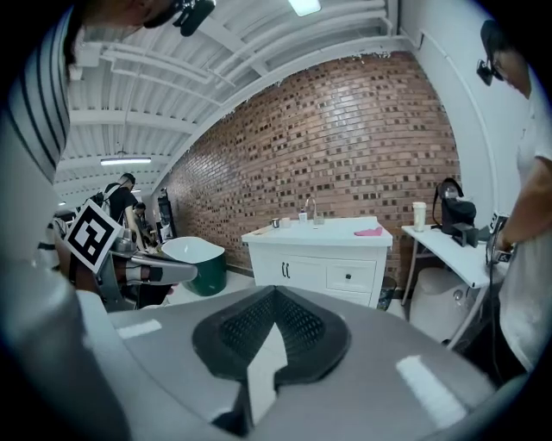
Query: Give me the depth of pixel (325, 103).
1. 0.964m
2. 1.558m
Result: 1
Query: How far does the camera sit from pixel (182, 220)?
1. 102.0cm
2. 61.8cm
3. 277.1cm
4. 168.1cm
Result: 3
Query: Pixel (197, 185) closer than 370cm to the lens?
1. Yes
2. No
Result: 1
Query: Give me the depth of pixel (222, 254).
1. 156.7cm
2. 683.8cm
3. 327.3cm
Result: 1
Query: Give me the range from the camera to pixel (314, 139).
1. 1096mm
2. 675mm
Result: 1
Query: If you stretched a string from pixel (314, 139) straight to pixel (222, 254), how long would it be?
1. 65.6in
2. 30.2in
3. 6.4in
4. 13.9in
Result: 1
